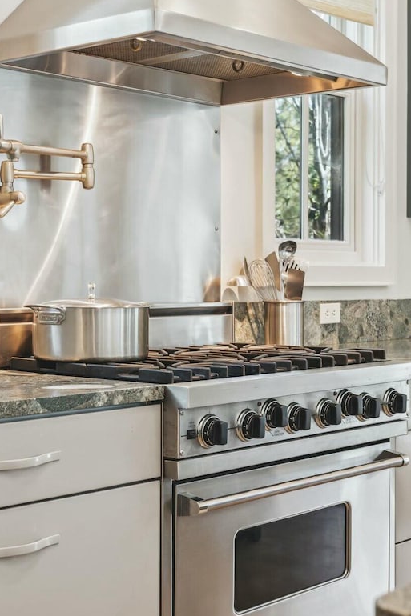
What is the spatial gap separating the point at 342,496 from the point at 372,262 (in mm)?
1453

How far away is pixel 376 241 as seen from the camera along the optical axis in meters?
3.68

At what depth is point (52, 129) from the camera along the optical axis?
2.55m

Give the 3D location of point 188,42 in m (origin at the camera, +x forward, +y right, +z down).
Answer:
(2.17, -0.04, -0.61)

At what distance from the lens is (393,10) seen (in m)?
3.68

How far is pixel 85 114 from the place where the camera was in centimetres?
263

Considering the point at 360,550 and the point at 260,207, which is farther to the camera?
the point at 260,207

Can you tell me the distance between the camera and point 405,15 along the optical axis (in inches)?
148

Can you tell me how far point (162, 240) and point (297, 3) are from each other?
783 millimetres

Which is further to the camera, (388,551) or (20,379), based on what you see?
(388,551)

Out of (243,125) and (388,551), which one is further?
(243,125)

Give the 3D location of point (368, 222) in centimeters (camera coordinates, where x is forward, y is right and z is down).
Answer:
(369, 64, -33)

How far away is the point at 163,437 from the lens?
6.55 feet

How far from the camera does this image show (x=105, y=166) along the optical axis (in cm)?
269

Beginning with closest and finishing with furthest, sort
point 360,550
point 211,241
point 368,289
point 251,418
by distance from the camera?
1. point 251,418
2. point 360,550
3. point 211,241
4. point 368,289

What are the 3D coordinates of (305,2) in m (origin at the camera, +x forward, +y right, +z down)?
(3.32, 0.35, -1.08)

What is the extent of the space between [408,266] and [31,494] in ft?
7.92

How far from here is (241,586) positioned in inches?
84.3

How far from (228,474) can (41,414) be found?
51cm

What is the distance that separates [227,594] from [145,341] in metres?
0.64

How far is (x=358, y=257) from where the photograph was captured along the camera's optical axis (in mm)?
3666

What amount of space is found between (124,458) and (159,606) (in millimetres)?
339

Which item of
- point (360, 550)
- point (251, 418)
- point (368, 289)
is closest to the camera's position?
point (251, 418)
